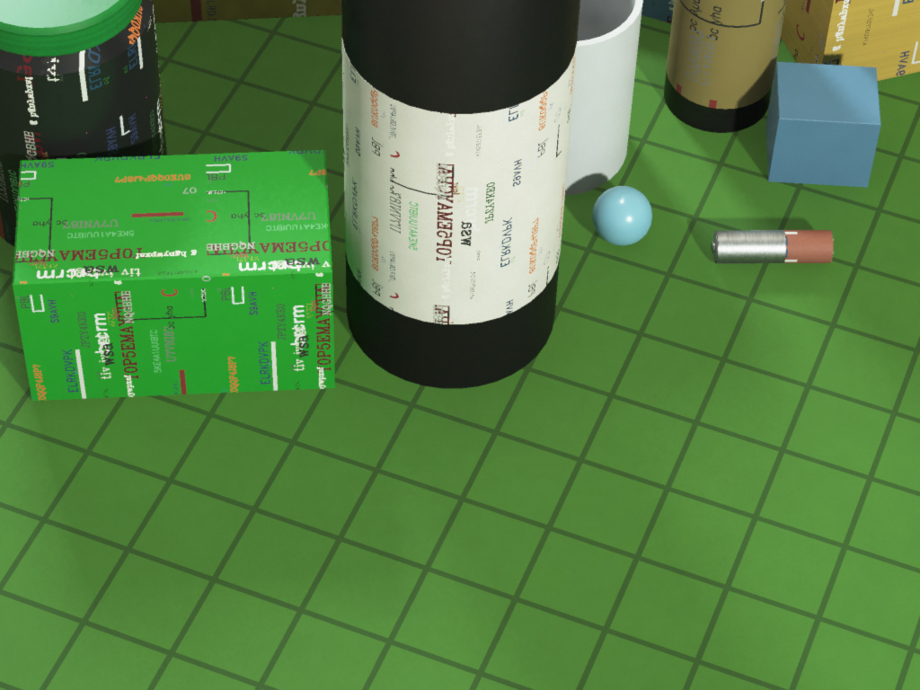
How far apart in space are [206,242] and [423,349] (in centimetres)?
9.9

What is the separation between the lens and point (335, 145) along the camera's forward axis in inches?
42.91

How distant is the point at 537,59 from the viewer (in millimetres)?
875

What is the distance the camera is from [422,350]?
98.3 cm

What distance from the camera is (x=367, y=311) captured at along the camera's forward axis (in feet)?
3.238

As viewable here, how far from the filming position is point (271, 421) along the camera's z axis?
0.985m

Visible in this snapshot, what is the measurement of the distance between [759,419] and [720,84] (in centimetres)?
17.0

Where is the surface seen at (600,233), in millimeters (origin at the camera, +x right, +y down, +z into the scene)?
(60, -48, 1044)

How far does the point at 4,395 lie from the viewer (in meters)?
0.990

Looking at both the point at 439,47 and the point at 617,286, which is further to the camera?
the point at 617,286

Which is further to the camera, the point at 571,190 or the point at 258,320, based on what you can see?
the point at 571,190

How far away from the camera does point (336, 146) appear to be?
1089 millimetres

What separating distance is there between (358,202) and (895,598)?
258 mm

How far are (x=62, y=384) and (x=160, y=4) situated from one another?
23.1 cm

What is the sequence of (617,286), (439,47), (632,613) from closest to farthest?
(439,47) < (632,613) < (617,286)

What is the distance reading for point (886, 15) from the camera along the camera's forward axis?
3.589 ft

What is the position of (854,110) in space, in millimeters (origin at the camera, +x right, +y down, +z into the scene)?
(171, -102, 1056)
